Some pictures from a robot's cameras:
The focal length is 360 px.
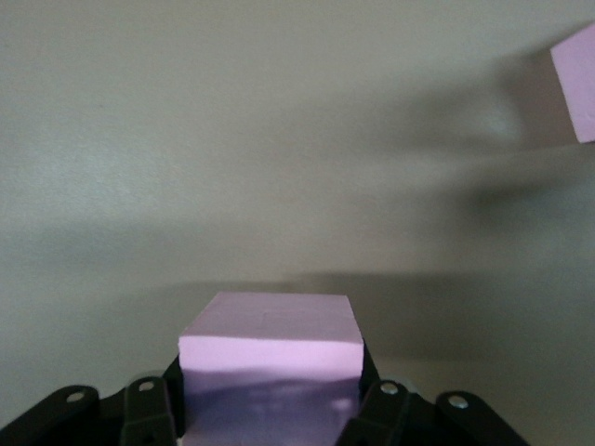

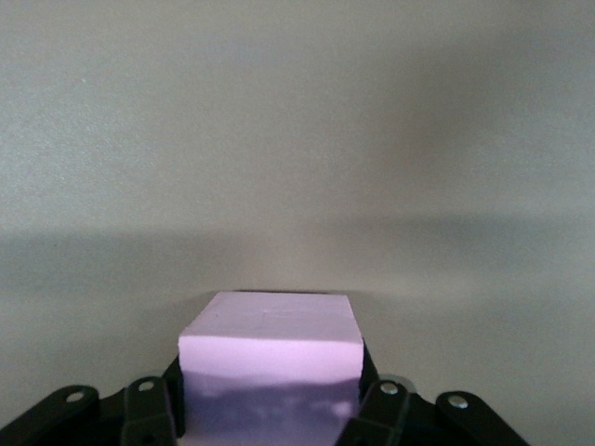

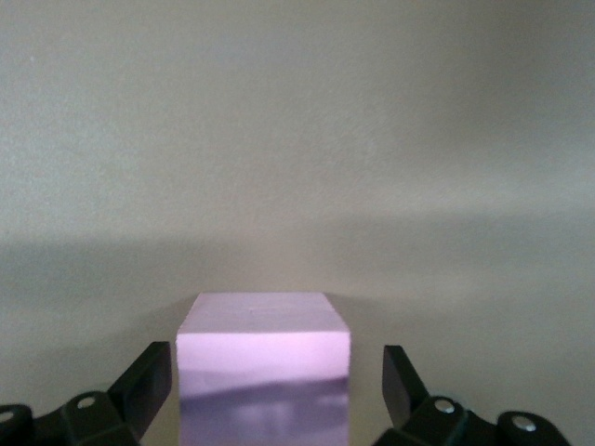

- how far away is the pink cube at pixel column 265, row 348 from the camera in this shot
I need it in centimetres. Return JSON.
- {"result_cm": 12}
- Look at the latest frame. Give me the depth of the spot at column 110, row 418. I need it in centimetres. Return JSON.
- {"result_cm": 10}
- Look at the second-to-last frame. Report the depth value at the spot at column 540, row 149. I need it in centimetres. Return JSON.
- {"result_cm": 20}
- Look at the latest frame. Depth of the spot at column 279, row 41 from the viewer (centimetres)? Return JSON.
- {"result_cm": 18}
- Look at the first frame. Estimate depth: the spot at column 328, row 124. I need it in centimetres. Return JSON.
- {"result_cm": 23}
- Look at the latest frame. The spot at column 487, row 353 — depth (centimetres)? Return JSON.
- {"result_cm": 20}
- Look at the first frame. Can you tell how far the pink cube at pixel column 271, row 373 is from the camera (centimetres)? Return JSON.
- {"result_cm": 12}
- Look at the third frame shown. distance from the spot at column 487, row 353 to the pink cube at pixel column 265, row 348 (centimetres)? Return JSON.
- {"result_cm": 15}
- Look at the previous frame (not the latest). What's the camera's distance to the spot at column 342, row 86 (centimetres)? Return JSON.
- {"result_cm": 19}
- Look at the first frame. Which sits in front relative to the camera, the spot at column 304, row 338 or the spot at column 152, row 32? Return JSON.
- {"result": "spot at column 304, row 338"}
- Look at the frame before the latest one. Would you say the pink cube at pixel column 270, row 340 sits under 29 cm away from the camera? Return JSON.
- {"result": true}
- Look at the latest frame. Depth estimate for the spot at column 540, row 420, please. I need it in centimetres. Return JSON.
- {"result_cm": 10}
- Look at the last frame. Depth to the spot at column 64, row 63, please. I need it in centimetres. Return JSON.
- {"result_cm": 17}
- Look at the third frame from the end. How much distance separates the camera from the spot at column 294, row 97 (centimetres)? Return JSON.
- {"result_cm": 23}
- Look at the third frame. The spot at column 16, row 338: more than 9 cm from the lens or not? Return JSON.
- {"result": true}
